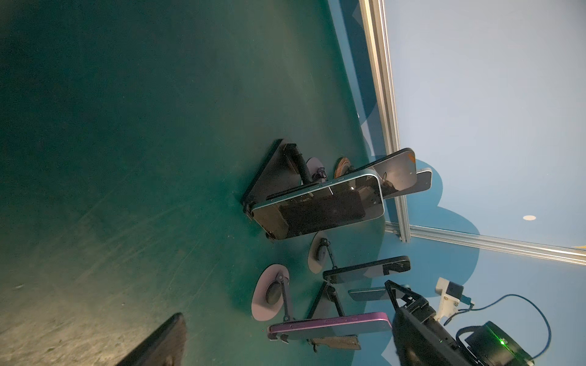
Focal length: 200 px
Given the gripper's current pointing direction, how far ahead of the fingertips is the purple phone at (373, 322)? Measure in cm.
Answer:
8.4
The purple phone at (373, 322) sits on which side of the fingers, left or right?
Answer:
right
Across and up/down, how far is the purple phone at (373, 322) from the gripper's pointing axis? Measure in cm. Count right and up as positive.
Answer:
(9.5, -12.3)
